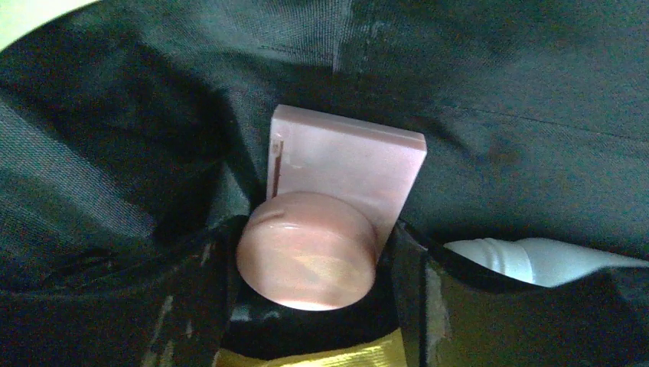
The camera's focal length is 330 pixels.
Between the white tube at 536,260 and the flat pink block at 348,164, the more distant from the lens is the white tube.
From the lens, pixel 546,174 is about 4.5 inches away.
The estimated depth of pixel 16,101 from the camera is 2.6 inches.
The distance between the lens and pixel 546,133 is 3.8 inches.
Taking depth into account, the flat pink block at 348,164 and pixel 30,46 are 3.1 inches apart.
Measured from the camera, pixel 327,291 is 4.7 inches away.
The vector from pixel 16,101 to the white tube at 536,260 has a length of 6.5 inches.
